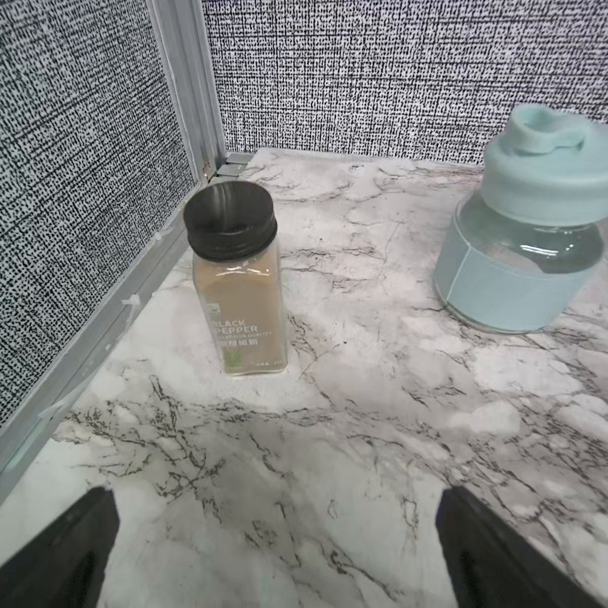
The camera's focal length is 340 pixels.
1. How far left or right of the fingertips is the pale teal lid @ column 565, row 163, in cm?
right: 13.7
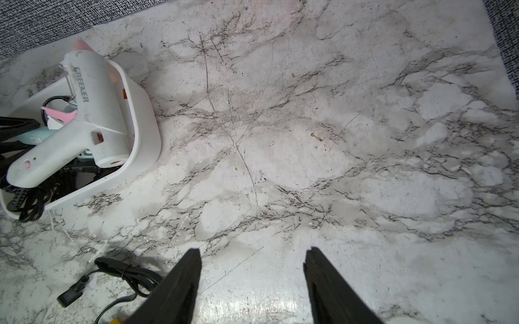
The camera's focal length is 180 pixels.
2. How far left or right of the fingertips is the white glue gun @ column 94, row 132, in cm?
left: 18.9
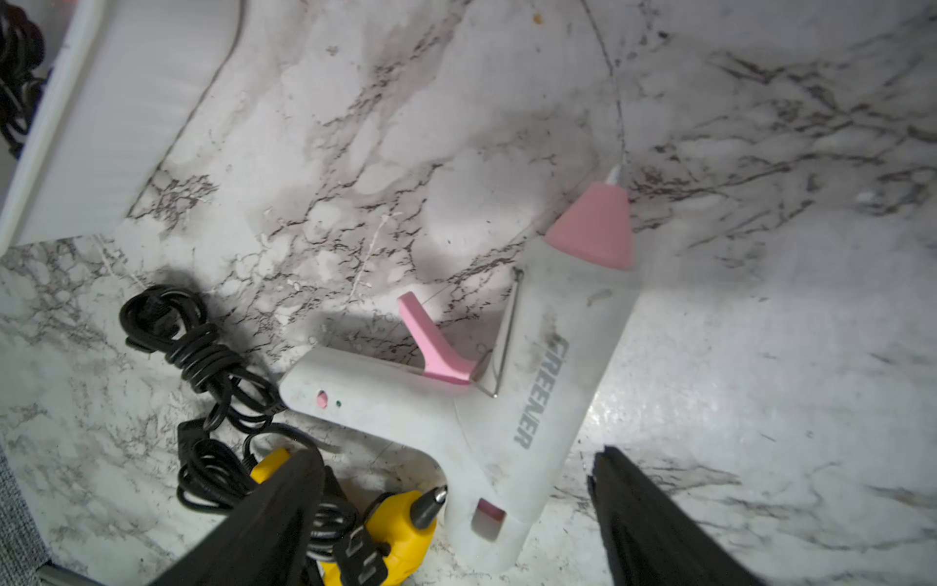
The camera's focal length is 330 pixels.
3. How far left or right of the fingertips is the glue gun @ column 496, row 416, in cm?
right: 1.4
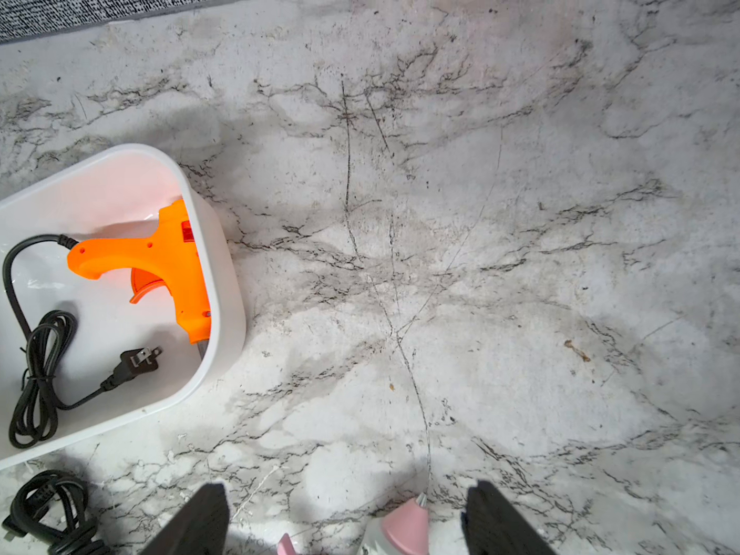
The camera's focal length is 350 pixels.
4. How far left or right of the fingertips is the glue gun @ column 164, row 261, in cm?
left: 13.7
